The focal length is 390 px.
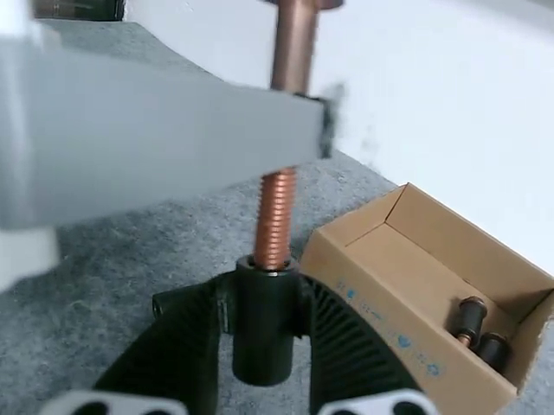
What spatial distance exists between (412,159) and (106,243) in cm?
34.6

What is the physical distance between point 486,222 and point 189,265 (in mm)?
338

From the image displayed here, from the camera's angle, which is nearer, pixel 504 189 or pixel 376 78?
pixel 504 189

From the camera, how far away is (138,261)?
0.267 metres

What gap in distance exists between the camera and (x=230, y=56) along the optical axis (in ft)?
1.858

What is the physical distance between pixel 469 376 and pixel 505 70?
299mm

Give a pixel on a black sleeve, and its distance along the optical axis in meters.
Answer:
(263, 337), 0.111 meters

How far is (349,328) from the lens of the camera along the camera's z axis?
0.097m

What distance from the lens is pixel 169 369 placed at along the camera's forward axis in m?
0.080

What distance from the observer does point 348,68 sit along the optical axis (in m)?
0.472

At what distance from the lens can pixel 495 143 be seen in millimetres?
408

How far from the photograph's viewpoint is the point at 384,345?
9.1cm

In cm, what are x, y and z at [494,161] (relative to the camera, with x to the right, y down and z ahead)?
(21.9, -5.0, 41.5)

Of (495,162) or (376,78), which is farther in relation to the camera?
(376,78)

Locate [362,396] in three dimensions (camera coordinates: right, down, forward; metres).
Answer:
(0.015, 0.037, 0.077)

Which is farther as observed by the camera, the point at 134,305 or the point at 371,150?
the point at 371,150

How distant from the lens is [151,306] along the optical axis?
24.2cm

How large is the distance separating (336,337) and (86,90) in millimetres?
75
